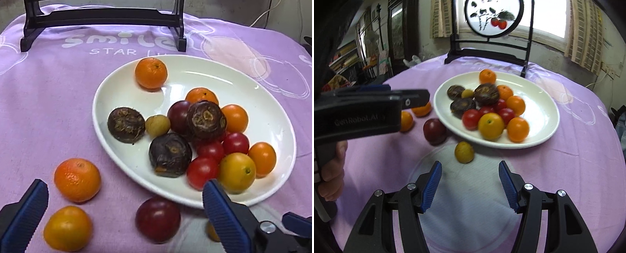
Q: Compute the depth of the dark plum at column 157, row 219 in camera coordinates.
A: Somewhere near 159 mm.
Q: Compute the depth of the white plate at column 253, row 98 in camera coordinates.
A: Somewhere near 315 mm.
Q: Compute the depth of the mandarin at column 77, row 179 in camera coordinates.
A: Somewhere near 176 mm.
